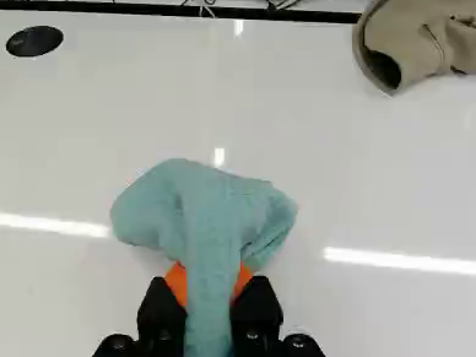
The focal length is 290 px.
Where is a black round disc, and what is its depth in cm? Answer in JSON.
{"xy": [36, 41], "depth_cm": 46.8}
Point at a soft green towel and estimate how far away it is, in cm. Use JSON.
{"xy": [212, 218], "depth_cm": 14.5}
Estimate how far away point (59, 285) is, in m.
0.270
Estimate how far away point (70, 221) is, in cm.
30.5
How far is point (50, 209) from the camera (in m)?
0.312
